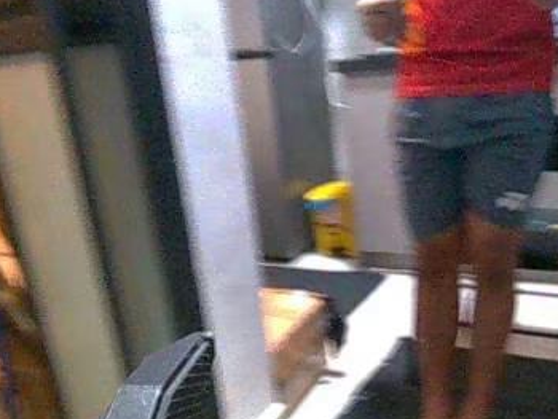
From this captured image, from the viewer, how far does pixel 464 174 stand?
125.4cm

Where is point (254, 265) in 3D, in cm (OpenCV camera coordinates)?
(-4.8, 11.6, 133.1)

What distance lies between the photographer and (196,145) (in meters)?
1.173

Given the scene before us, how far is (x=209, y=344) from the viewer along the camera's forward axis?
4.26 inches

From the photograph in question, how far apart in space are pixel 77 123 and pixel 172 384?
0.938 meters

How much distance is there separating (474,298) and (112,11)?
2.827ft

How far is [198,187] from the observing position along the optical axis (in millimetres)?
1178

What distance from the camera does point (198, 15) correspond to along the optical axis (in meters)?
1.175

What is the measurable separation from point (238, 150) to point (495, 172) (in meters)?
0.495

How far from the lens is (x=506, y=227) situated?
1.219 metres

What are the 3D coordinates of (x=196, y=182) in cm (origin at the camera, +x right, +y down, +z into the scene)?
(-14.4, -4.7, 117.4)

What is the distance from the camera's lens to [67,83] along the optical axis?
37.89 inches

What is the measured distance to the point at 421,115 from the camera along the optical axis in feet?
4.136

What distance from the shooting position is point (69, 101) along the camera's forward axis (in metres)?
0.966

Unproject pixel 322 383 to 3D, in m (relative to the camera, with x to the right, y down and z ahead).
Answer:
(0.115, 0.450, 1.637)
